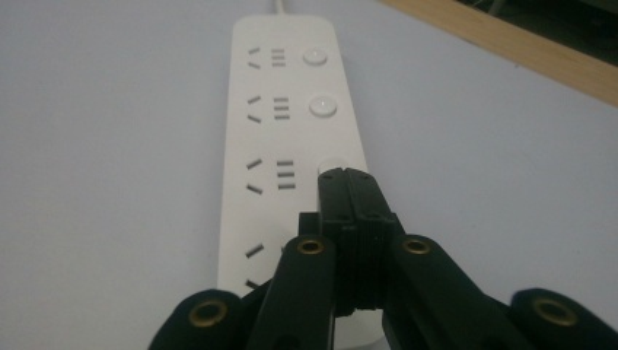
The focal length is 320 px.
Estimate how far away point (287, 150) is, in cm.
15.2
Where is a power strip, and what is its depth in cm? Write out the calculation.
Pixel: (292, 110)
Edges: (226, 152), (364, 161)
Size in pixels = √((364 - 226)² + (161 - 152)²) = 138 px
True size ≈ 6.6 cm
Distance = focal length · true size / size in pixels = 320 · 6.6 / 138 = 15.3 cm
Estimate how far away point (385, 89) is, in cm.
22.6
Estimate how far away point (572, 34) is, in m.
1.455
